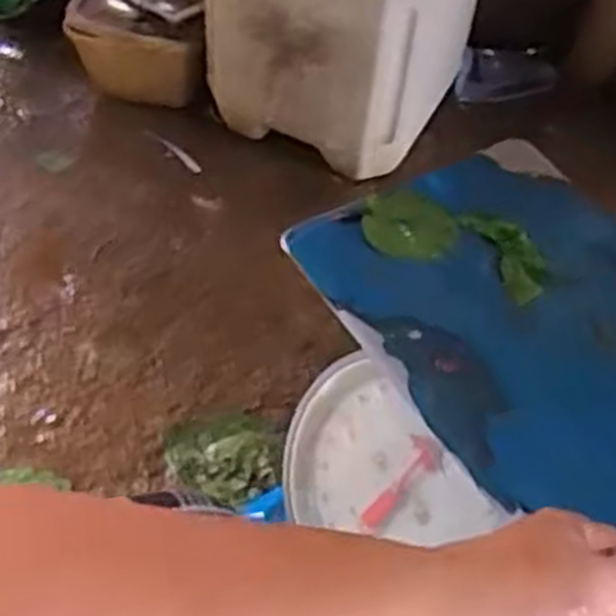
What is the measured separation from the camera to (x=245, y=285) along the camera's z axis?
983 millimetres

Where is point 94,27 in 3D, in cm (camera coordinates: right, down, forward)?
(-25.6, -33.5, 106.2)

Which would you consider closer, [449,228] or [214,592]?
[214,592]

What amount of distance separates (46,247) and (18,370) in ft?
0.512

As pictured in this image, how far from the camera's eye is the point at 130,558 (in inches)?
13.16

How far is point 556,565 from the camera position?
38.1 cm

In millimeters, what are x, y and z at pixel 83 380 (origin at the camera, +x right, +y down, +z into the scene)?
(-216, 68, 898)

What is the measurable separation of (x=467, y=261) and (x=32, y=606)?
0.427 m

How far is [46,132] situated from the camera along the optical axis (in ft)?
3.705

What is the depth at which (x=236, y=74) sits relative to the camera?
40.62 inches

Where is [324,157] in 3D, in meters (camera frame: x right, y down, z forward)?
(0.019, -0.175, 1.054)

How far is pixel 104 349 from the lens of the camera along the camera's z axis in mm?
922

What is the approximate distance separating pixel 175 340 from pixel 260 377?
100mm

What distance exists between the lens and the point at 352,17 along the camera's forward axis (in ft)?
2.967

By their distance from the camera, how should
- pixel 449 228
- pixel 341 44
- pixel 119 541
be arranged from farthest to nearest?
pixel 341 44
pixel 449 228
pixel 119 541

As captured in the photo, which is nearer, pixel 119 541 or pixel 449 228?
pixel 119 541

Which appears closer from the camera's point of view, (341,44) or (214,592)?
(214,592)

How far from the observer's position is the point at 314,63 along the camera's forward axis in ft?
3.172

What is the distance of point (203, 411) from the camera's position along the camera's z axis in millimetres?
887

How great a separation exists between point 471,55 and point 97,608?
104.4cm

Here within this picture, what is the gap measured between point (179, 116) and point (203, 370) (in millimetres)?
384

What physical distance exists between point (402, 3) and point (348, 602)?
666 mm

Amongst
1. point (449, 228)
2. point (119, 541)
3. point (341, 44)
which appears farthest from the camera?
point (341, 44)
